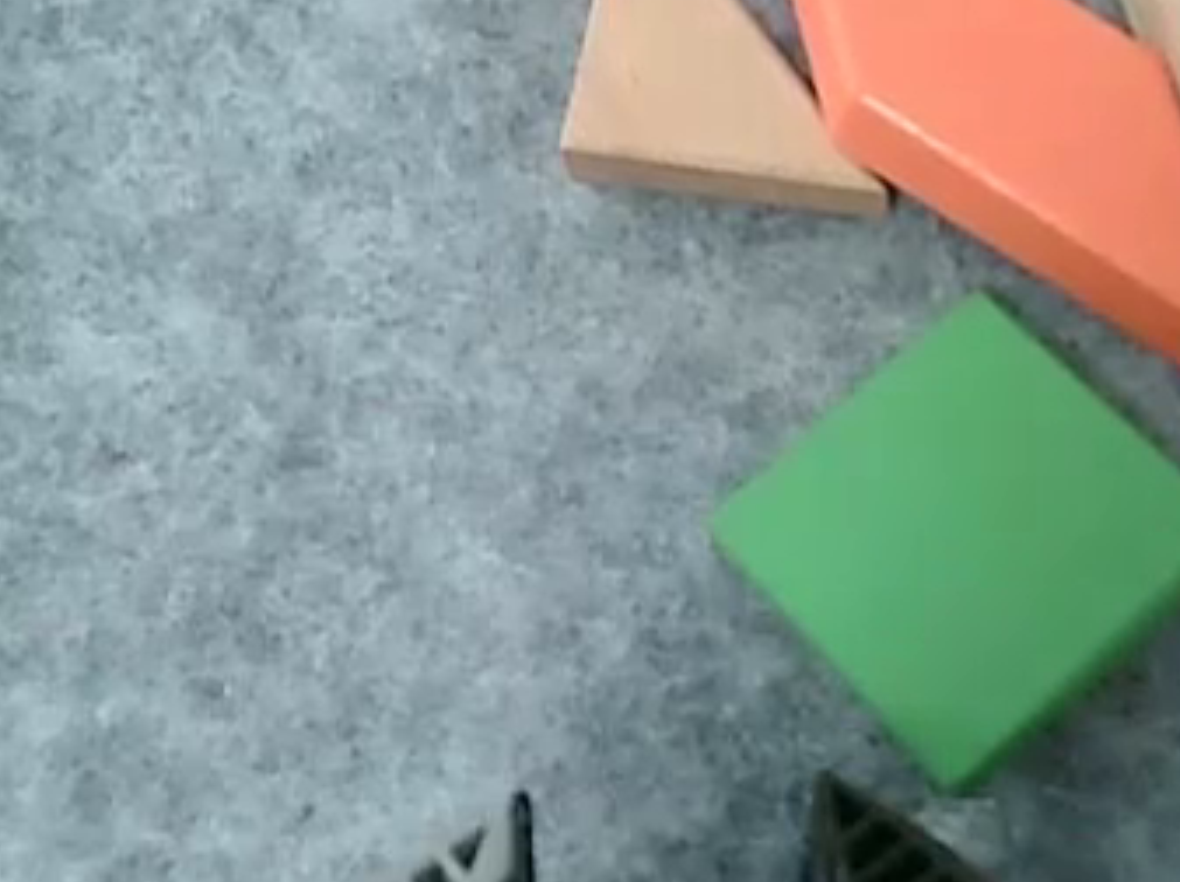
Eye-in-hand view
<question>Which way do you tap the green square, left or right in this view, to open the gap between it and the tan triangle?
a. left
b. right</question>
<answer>b.</answer>
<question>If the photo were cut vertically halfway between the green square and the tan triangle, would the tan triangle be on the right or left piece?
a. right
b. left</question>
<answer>b.</answer>
